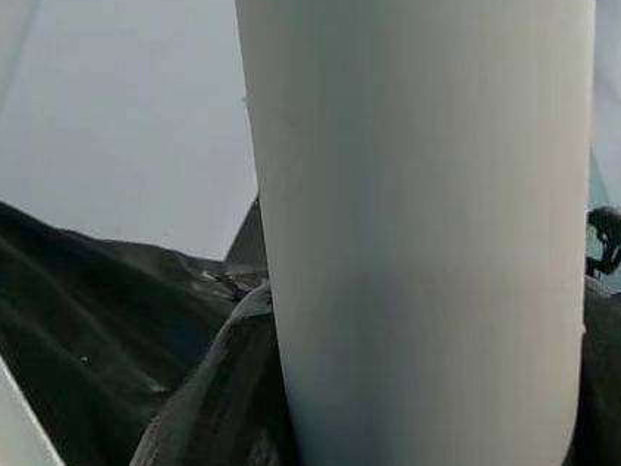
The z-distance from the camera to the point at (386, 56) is 2.1 in.
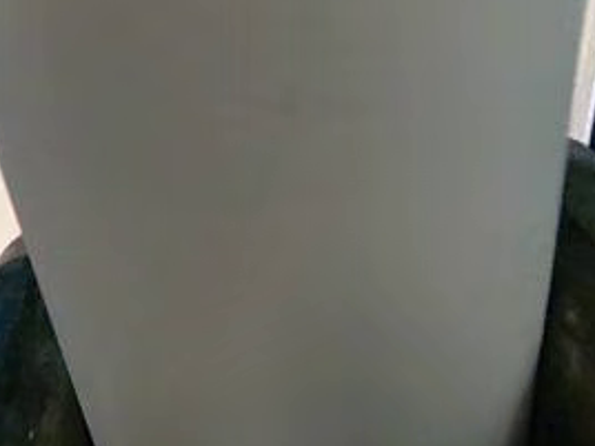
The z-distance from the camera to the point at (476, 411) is 2.6 in.
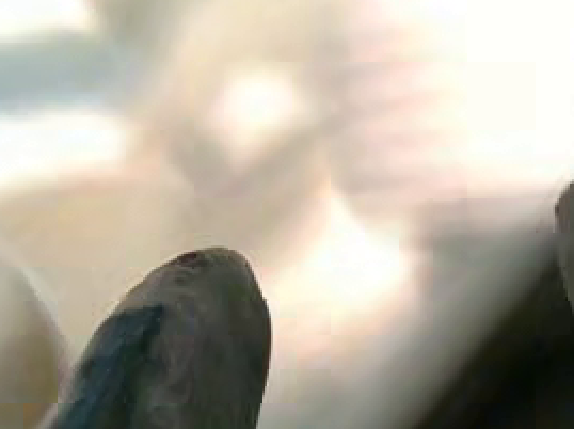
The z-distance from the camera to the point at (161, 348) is 2.9 in.
